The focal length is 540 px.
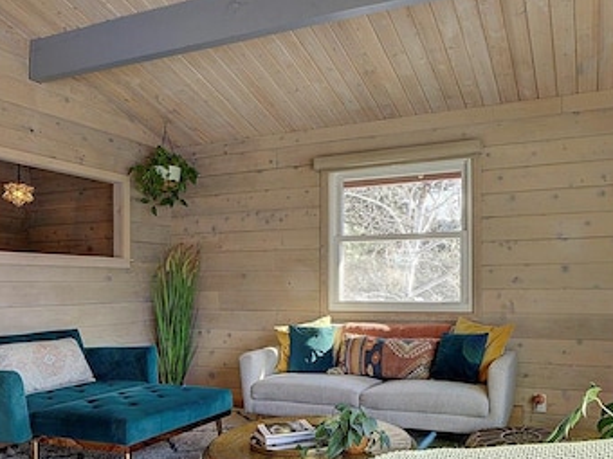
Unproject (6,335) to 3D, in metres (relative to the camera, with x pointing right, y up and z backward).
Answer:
(-1.88, -0.69, -3.62)

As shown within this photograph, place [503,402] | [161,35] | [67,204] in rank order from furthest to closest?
1. [67,204]
2. [161,35]
3. [503,402]

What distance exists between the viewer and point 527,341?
345 cm

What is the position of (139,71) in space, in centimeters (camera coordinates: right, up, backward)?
(-116, 112, -417)

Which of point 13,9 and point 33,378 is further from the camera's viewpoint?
point 13,9

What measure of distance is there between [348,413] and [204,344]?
2920 millimetres

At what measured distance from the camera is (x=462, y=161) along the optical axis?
3851 millimetres

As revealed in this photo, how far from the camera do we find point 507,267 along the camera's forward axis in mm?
3576

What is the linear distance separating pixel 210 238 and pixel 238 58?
161cm

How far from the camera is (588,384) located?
322cm

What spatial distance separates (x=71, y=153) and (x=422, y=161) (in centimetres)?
258

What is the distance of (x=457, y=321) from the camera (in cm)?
364

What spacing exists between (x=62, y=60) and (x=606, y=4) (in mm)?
3349

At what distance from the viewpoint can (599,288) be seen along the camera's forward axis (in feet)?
10.7

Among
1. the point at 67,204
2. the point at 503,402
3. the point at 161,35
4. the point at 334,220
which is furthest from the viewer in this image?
the point at 67,204

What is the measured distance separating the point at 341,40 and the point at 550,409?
2765 millimetres

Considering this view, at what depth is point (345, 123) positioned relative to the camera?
4.27 meters

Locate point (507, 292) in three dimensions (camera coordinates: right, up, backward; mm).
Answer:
(1404, -439, -3556)

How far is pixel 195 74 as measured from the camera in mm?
4120

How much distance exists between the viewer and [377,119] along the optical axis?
4137mm

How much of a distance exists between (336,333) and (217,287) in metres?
1.34

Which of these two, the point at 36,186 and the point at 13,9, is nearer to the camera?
the point at 13,9
